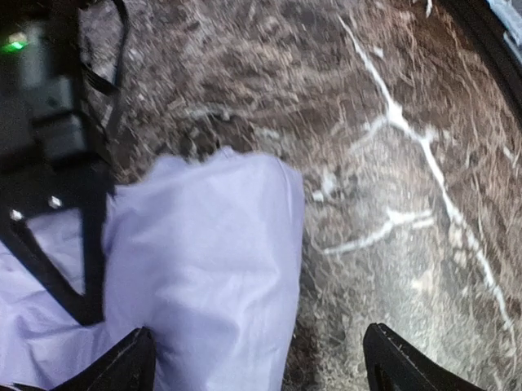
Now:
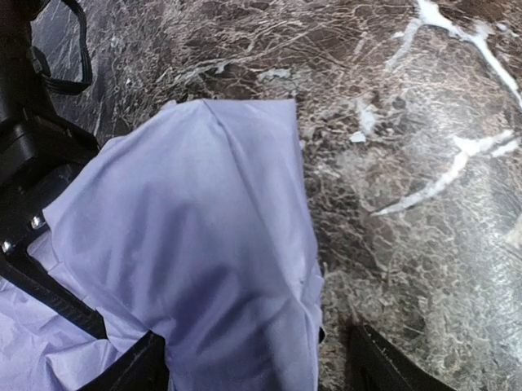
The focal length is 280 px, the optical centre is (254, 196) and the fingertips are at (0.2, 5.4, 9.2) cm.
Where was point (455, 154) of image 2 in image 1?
[385, 220]
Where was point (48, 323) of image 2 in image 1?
[28, 297]
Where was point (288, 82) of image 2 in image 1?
[276, 143]
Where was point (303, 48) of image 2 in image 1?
[294, 119]
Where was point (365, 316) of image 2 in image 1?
[302, 324]
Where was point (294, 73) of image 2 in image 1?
[283, 137]
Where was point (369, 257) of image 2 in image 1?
[310, 281]
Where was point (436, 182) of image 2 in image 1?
[367, 237]
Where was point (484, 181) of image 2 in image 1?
[402, 243]
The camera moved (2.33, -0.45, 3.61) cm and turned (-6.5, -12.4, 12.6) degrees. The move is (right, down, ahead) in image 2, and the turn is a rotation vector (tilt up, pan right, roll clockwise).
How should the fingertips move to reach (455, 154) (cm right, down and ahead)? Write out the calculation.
Same point in image 1: (385, 220)
Lens distortion: too large to triangulate
Depth ≈ 8.8 cm
Right of the camera ≈ 7.8 cm
Down from the camera ≈ -1.6 cm
From the fingertips = (right, down, depth) - fingertips = (7.8, -1.6, 8.8) - (0.2, 5.4, 9.2) = (7.6, -7.0, -0.4) cm
Between the fingers? no
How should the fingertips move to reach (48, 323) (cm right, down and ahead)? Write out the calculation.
Same point in image 1: (28, 297)
Lens distortion: too large to triangulate
Depth ≈ 10.5 cm
Right of the camera ≈ -10.4 cm
Down from the camera ≈ 6.4 cm
From the fingertips = (right, down, depth) - fingertips = (-10.4, 6.4, 10.5) - (0.2, 5.4, 9.2) = (-10.6, 1.0, 1.3) cm
Between the fingers? no
